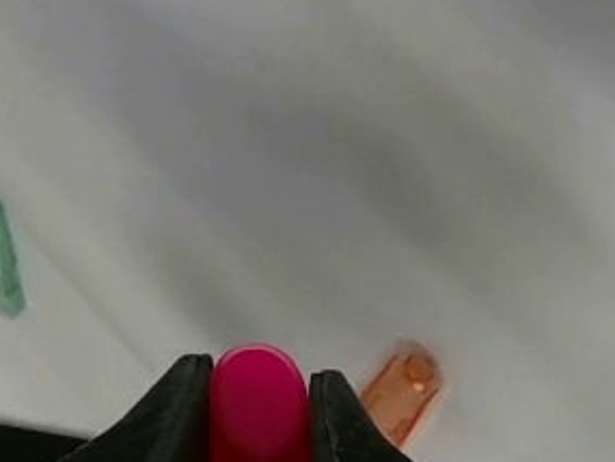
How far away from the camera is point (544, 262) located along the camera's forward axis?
0.253 meters

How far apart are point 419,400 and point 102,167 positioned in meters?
0.183

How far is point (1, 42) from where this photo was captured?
1.306ft

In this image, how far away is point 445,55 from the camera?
0.801ft

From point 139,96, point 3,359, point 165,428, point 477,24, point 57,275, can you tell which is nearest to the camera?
point 165,428

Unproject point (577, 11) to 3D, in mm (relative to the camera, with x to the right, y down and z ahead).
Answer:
(67, -54, 214)

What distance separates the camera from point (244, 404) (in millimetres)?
122

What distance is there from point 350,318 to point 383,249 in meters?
0.040

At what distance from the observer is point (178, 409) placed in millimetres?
112

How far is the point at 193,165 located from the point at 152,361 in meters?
0.143

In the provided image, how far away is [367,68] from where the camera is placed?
0.265 m

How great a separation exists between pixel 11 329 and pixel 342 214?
0.335 meters

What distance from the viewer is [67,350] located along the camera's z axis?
20.11 inches

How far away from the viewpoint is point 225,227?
0.349m

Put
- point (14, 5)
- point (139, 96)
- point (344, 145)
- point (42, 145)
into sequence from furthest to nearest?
1. point (42, 145)
2. point (14, 5)
3. point (139, 96)
4. point (344, 145)

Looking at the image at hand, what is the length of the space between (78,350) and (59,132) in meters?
0.156

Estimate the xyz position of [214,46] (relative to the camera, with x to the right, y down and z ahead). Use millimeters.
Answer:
(-33, -65, 305)

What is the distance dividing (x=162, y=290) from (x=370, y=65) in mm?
184

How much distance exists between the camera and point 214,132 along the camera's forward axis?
326 mm

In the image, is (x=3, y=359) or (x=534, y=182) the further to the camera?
(x=3, y=359)

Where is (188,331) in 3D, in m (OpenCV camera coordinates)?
(-0.057, 0.049, 0.405)

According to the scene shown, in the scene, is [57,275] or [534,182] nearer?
[534,182]

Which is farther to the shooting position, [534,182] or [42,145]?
[42,145]
